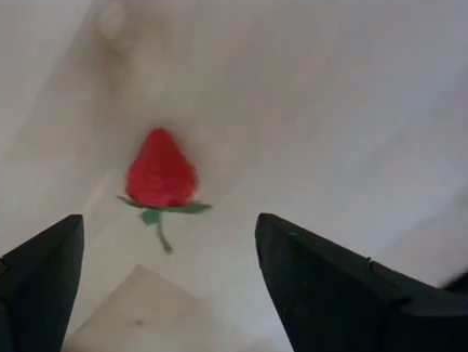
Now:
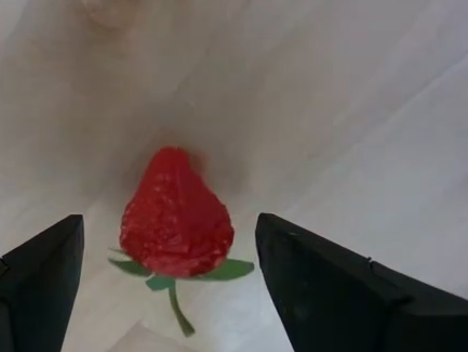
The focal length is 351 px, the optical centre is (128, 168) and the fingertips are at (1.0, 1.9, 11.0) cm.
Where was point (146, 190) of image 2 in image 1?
[142, 154]
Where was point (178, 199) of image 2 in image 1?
[162, 160]
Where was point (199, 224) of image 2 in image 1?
[174, 175]
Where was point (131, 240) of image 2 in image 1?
[131, 186]
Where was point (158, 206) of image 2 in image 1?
[149, 164]
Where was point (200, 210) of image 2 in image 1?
[175, 167]
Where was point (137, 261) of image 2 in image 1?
[135, 199]
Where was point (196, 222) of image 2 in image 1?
[172, 174]
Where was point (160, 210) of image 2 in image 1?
[150, 166]
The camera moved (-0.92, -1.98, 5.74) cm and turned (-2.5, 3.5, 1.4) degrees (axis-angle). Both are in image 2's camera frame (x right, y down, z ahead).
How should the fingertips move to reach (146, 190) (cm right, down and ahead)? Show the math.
Same point in image 1: (142, 154)
Lens distortion: small
With the camera's turn undone = (142, 154) rotated by (2.5, -3.5, -1.4) degrees = (120, 139)
Parallax in y = 139 − 190 = -51 px
Pixels from centre = 139 − 168 = -29 px
Depth = (focal length × move down − pixels from centre × move ahead) ÷ parallax = (351 × (-1.98) − (-29) × 5.74) ÷ (-51) = (-694.98 − (-166.46)) ÷ (-51) = -528.52 ÷ (-51) = 10.4 cm
Right of the camera = (x − centre x) × depth ÷ focal length = (146 − 128) × 10.4 ÷ 351 = 0.5 cm
Down from the camera = (y − centre y) × depth ÷ focal length = (190 − 168) × 10.4 ÷ 351 = 0.7 cm
Offset = (right, down, depth) − fingertips = (0.5, 0.7, 10.4) − (1.0, 1.9, 11.0) = (-0.5, -1.2, -0.6) cm
Between the fingers? maybe
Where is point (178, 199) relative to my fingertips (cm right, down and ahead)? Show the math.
Same point in image 1: (162, 160)
Lens distortion: small
With the camera's turn undone = (162, 160) rotated by (2.5, -3.5, -1.4) degrees = (140, 144)
Parallax in y = 144 − 199 = -55 px
Pixels from centre = 144 − 168 = -24 px
Depth = (focal length × move down − pixels from centre × move ahead) ÷ parallax = (351 × (-1.98) − (-24) × 5.74) ÷ (-55) = (-694.98 − (-137.76)) ÷ (-55) = -557.22 ÷ (-55) = 10.1 cm
Right of the camera = (x − centre x) × depth ÷ focal length = (178 − 128) × 10.1 ÷ 351 = 1.4 cm
Down from the camera = (y − centre y) × depth ÷ focal length = (199 − 168) × 10.1 ÷ 351 = 0.9 cm
Offset = (right, down, depth) − fingertips = (1.4, 0.9, 10.1) − (1.0, 1.9, 11.0) = (0.4, -1.0, -0.9) cm
Between the fingers? maybe
